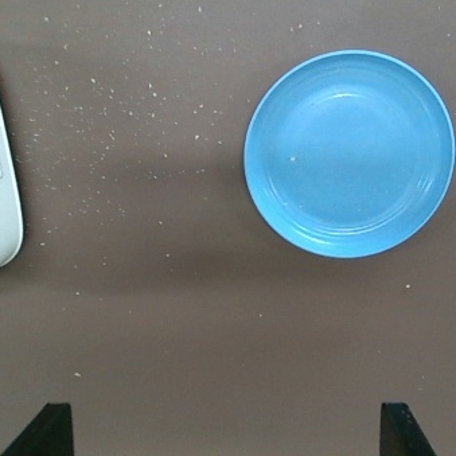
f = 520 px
Could you tell me whether the blue plate would fit into a gap 40 centimeters wide? True or false?
Answer: true
Estimate the distance between the camera and the blue plate.
Answer: approximately 50.0 centimeters
